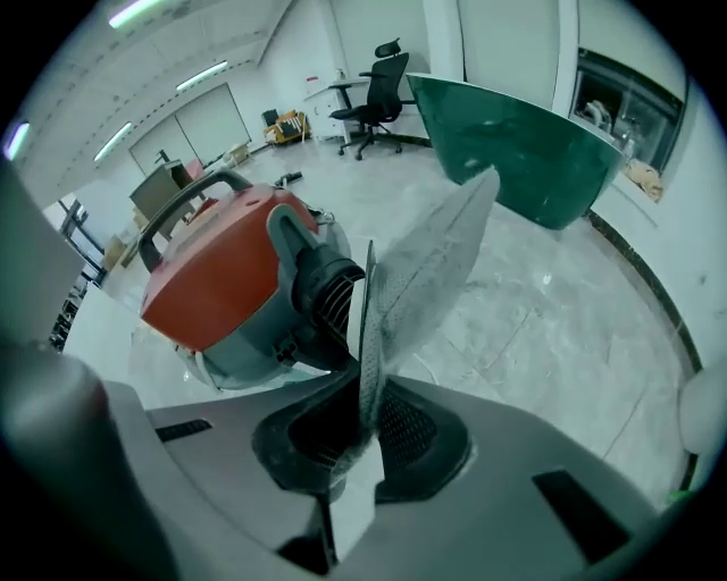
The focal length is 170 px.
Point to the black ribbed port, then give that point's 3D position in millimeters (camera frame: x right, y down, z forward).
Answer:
[331, 289], at (-22, -1, 112)

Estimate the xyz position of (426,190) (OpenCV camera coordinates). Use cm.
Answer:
(36.3, -58.8, 88.5)

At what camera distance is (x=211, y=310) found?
106 millimetres

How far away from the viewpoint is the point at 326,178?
47.59 inches

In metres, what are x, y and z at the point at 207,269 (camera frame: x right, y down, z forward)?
(-0.109, -0.015, 0.095)

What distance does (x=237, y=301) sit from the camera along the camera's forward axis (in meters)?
0.115

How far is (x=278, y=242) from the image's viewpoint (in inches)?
4.25

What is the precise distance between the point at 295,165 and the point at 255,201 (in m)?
2.235

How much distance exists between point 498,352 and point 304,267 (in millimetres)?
529

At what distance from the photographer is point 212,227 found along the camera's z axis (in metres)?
0.107

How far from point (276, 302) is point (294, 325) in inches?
1.09

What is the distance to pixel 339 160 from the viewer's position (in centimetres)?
145.5

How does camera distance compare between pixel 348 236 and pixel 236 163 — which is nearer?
pixel 348 236

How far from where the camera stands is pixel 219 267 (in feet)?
0.327

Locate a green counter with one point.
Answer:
[534,149]

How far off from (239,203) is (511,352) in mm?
637

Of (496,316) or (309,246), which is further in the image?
(496,316)

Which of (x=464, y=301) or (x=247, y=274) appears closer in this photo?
(x=247, y=274)

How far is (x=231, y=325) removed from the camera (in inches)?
4.64
